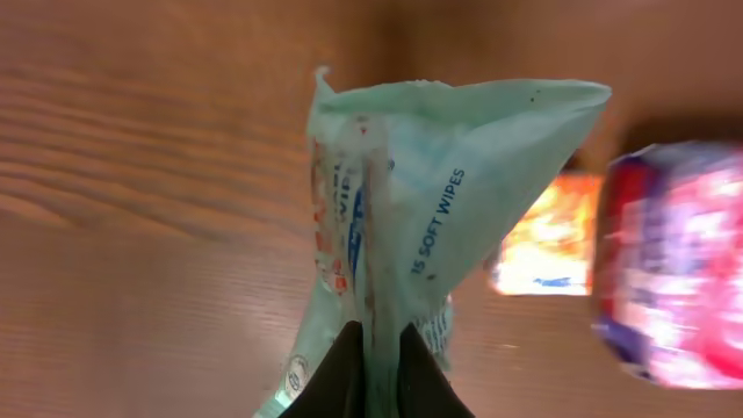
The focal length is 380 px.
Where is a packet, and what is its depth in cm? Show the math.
Pixel: (671, 302)
Edge pixels: (669, 145), (669, 386)
Size in the image = 386 − 145 = 241 px
Real size ≈ 13.2 cm
Distance from the camera = focal length × real size ÷ size in the image = 380 × 13.2 ÷ 241 = 20.8 cm
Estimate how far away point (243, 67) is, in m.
0.228
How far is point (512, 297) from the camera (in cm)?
25.0
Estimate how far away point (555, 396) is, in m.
0.259
